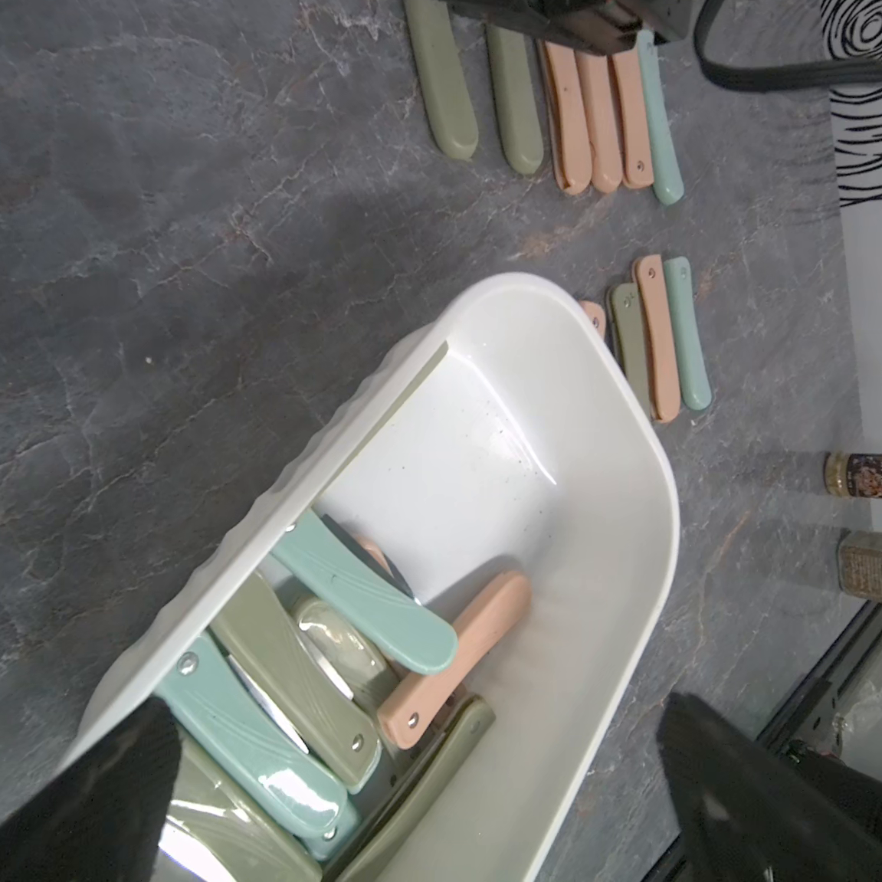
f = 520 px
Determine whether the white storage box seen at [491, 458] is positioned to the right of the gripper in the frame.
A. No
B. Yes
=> B. Yes
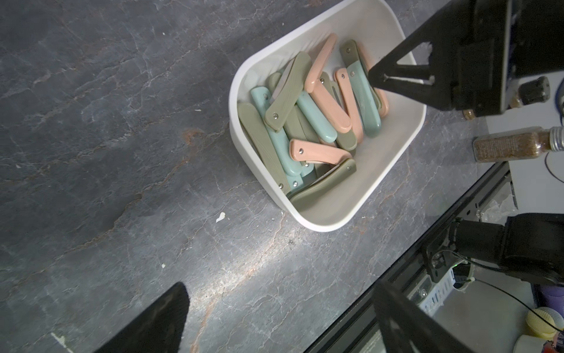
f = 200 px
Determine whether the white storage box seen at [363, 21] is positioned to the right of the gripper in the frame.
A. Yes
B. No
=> A. Yes
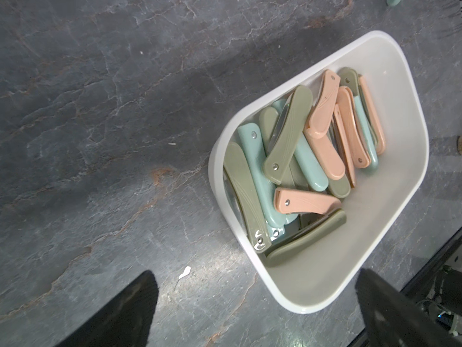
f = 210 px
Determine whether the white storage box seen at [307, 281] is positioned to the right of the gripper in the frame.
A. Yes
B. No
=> A. Yes
